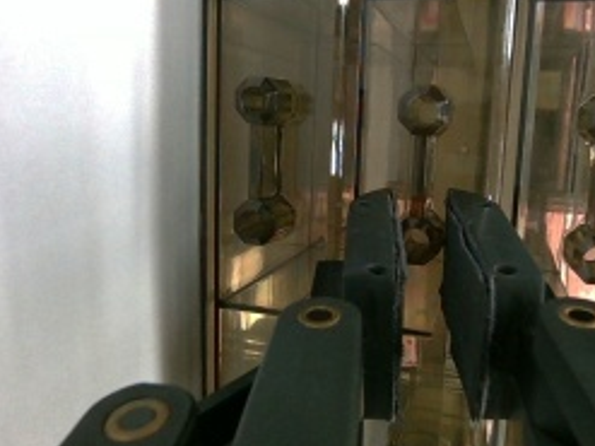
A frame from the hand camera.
(1) How far apart, point to point, are the point at (340, 189) and the point at (1, 78) in cm?
Solution: ~5.4 cm
(2) How far apart, point to point, are the point at (526, 34) and the point at (251, 97) in cm?
Solution: ~5.7 cm
(3) How far apart, point to point, are the point at (273, 177) and the point at (213, 13) in cm?
Solution: ~3.9 cm
(4) Estimate depth: the point at (340, 189). [cm]
Solution: ~9.6 cm
(5) Checking: how far is the point at (1, 78) from my camera right now in cm?
Solution: ~7.9 cm
(6) I'm trying to tell which is farther from the camera, the point at (526, 34) or the point at (273, 177).
Solution: The point at (273, 177)
